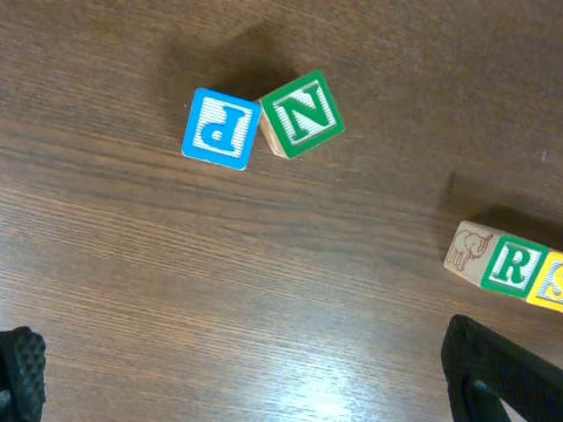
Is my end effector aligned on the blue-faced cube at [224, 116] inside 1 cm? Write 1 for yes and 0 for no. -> 0
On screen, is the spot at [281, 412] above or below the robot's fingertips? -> below
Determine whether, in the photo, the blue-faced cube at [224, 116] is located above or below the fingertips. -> above
